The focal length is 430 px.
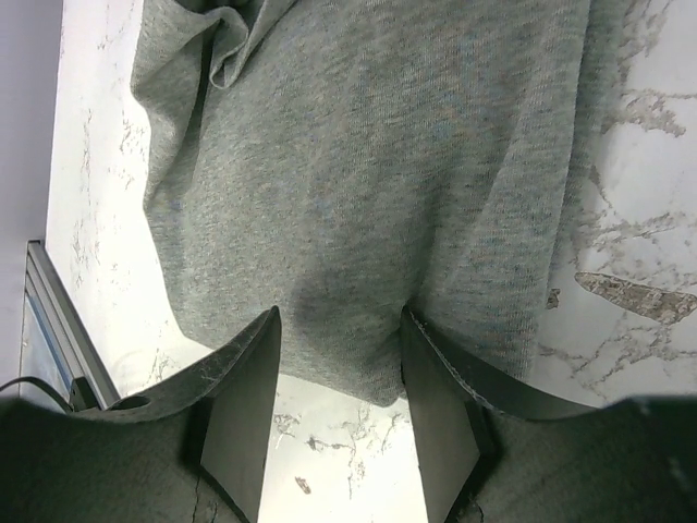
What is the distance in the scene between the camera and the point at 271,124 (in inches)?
6.54

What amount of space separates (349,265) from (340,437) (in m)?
0.08

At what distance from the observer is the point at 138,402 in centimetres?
7.4

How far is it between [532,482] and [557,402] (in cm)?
2.2

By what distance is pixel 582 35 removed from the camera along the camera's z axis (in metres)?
0.10

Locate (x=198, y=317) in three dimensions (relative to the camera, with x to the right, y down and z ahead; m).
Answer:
(-0.075, 0.028, 0.215)

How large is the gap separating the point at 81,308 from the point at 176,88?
31.2cm

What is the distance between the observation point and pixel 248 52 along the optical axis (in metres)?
0.17

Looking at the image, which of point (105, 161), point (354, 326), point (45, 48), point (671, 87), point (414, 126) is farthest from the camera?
point (45, 48)

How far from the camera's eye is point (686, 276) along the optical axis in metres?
0.10

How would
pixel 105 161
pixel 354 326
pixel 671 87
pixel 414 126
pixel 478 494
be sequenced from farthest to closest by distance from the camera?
pixel 105 161
pixel 354 326
pixel 414 126
pixel 671 87
pixel 478 494

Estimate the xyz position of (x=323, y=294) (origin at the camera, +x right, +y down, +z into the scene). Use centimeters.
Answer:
(-0.8, 1.2, 15.5)

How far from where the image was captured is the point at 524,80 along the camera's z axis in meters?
0.11

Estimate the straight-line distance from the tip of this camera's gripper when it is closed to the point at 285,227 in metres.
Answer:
0.04

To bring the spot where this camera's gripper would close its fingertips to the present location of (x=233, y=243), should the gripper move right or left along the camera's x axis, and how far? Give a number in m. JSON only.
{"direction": "left", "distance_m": 0.048}

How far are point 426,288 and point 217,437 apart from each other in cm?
8.4

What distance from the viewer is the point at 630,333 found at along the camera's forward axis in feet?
0.36

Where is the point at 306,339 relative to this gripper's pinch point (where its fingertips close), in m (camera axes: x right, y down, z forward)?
(-0.013, 0.009, 0.014)

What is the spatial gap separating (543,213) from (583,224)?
12 mm

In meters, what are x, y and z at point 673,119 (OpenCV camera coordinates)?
(0.077, -0.034, 0.100)

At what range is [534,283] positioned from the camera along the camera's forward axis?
0.381 feet

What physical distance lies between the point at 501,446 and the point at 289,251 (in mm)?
121

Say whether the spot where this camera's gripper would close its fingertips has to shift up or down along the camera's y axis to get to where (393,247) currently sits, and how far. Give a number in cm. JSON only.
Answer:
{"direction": "up", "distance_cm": 2.6}

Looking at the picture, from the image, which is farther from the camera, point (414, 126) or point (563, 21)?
point (414, 126)

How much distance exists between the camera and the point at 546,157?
110 millimetres

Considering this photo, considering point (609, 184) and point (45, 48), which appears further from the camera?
point (45, 48)
